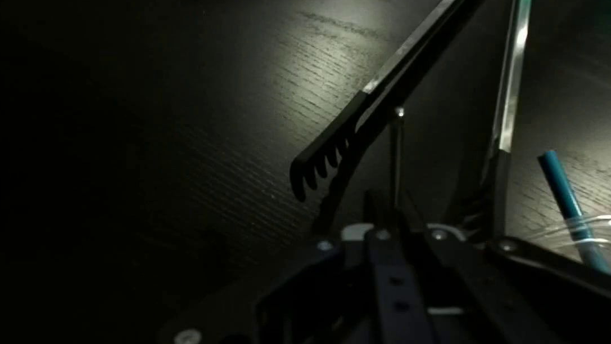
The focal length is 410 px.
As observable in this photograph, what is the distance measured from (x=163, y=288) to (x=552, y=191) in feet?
0.841

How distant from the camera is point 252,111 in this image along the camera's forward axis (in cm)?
30.2

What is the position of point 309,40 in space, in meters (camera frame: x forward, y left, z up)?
(0.318, -0.003, 0.101)

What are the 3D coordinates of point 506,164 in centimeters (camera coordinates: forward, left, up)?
(24.1, -11.8, 0.4)

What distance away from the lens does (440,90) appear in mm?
292

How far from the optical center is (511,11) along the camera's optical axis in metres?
0.307

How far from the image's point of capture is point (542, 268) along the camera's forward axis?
0.108 meters

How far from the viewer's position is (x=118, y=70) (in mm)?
329

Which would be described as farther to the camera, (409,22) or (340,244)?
(409,22)

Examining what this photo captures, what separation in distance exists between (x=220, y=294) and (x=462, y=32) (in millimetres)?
281

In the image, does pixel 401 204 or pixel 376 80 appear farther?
pixel 376 80

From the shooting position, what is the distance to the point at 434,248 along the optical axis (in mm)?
120

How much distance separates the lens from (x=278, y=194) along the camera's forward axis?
0.279 meters

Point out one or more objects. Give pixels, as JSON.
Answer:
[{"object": "metal spoon", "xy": [396, 153]}]

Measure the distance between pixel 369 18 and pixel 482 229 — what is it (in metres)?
0.179

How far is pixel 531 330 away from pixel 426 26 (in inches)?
10.06

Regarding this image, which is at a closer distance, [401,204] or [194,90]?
[401,204]

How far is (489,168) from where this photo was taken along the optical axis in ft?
0.846
